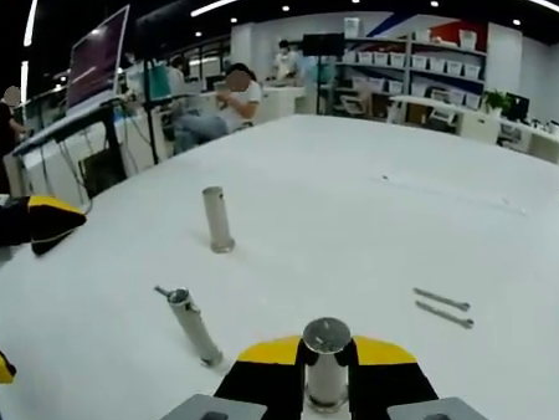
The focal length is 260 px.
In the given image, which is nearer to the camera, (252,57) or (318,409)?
(318,409)

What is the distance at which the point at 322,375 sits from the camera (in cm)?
10.2

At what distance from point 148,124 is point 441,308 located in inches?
78.00

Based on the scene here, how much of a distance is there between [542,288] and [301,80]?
4523 millimetres

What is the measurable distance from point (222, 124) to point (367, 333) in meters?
2.241

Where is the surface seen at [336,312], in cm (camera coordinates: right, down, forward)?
(4.1, 7.7, 18.4)

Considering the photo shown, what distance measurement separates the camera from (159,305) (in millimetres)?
200

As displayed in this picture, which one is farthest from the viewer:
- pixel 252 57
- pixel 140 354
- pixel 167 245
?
pixel 252 57

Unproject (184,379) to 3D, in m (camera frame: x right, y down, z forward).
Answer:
(-0.067, 0.109, 0.140)

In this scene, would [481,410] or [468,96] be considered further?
[468,96]

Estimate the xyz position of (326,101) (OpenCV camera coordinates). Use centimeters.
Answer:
(75.8, -190.0, 426.8)

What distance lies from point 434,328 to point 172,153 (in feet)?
8.178

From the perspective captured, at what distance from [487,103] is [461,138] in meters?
2.500

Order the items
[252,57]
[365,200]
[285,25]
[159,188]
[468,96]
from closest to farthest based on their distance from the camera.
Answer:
1. [365,200]
2. [159,188]
3. [468,96]
4. [285,25]
5. [252,57]

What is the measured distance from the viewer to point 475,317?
0.507 feet

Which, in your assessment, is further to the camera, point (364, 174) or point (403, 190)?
point (364, 174)

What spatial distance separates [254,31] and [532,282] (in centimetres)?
682.4

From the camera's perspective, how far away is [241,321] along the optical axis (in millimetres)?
184

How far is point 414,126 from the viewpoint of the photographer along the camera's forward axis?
4114mm

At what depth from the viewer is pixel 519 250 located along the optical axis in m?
0.213

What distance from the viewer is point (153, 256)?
26.2cm

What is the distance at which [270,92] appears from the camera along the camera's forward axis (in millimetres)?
3255

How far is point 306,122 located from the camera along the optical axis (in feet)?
2.967
